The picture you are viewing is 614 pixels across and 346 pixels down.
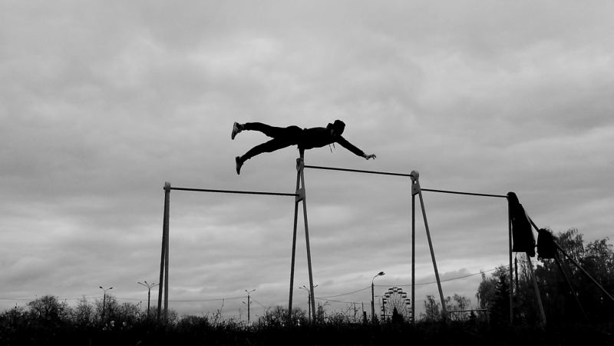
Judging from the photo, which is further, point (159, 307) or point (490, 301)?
point (490, 301)

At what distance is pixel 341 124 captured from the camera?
30.7ft

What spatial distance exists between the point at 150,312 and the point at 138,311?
0.26 m

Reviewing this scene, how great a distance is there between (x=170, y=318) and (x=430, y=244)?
462 centimetres

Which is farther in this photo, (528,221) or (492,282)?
(492,282)

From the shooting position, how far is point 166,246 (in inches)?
330

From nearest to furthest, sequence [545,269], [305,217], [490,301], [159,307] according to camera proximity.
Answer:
1. [159,307]
2. [305,217]
3. [545,269]
4. [490,301]

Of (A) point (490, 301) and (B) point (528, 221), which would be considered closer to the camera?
(B) point (528, 221)

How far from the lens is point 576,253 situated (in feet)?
154

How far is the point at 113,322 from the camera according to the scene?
7004 mm

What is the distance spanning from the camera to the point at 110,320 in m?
7.04

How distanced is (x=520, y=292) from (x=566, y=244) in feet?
18.6

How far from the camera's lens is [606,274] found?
4316 centimetres

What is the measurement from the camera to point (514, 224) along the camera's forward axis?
10.7 m

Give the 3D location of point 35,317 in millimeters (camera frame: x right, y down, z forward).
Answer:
(-3590, 1904, 7234)

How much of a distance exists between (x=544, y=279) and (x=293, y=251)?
1555 inches

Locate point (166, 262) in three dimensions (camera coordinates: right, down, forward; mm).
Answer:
(-2137, 1357, 8297)

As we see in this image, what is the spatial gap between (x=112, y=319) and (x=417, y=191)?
5.60 metres

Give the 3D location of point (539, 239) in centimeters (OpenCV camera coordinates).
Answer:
(457, 130, 1073)

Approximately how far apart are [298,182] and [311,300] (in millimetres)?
2193

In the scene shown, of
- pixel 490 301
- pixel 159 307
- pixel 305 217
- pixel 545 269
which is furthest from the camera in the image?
pixel 490 301

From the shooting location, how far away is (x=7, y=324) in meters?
6.64

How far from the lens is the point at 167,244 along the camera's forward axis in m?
8.39
